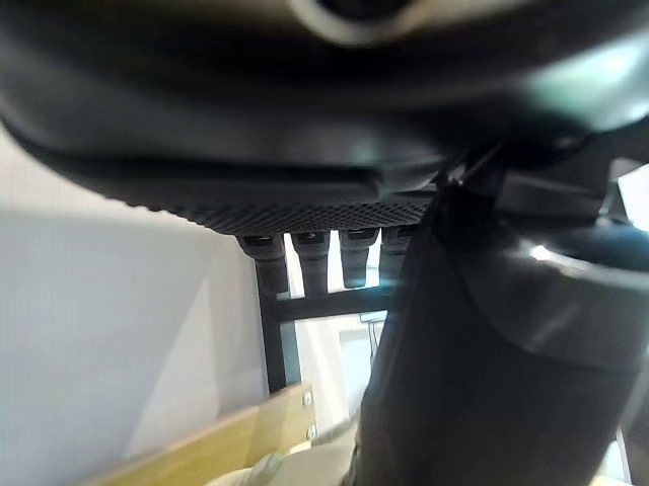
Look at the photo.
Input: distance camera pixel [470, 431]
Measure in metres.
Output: 0.064 metres.
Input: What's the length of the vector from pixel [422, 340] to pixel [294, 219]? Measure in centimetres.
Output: 4.5 centimetres.
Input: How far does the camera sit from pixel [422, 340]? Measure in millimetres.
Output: 65 millimetres.
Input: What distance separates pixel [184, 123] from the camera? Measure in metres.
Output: 0.051 metres.
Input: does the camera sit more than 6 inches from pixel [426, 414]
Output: No.
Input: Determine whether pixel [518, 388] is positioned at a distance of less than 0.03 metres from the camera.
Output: No.
